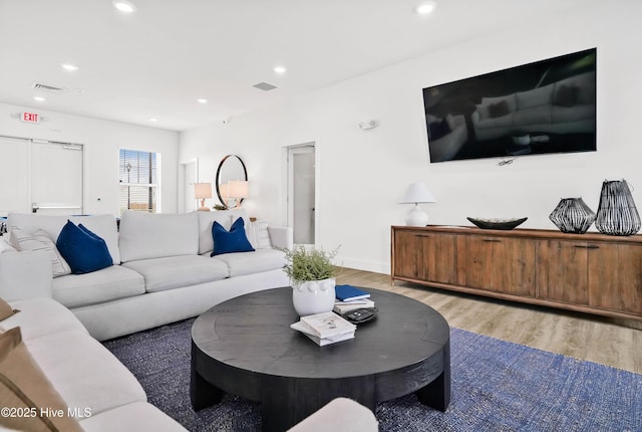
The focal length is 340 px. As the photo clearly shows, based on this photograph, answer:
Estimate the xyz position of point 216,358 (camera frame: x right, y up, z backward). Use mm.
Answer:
(-374, -506, -1205)

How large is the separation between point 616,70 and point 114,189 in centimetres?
804

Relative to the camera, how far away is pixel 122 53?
12.8 feet

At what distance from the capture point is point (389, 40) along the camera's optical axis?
362 cm

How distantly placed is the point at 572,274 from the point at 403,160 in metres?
2.13

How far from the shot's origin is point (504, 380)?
1736mm

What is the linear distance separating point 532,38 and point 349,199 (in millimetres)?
2669

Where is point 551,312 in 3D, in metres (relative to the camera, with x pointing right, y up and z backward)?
(1.97, -0.83, -2.90)

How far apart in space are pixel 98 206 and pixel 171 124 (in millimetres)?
2241

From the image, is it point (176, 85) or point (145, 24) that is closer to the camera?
point (145, 24)

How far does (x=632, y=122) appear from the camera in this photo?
2811 millimetres

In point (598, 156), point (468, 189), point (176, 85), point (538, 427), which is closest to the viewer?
point (538, 427)

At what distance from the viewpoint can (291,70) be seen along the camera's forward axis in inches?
174

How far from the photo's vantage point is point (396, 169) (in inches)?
168

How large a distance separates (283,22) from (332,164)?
212 centimetres

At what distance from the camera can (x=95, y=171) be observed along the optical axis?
6.83 metres

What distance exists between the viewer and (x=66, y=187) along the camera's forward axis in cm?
657

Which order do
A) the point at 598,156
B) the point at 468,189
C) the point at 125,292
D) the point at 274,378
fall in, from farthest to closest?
1. the point at 468,189
2. the point at 598,156
3. the point at 125,292
4. the point at 274,378

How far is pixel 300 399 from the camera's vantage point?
1073 millimetres

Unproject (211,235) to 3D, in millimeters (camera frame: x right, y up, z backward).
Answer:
(-1077, -192, -3314)

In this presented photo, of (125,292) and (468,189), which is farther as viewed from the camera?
(468,189)

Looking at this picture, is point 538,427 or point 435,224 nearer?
point 538,427

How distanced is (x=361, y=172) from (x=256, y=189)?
2.39 meters
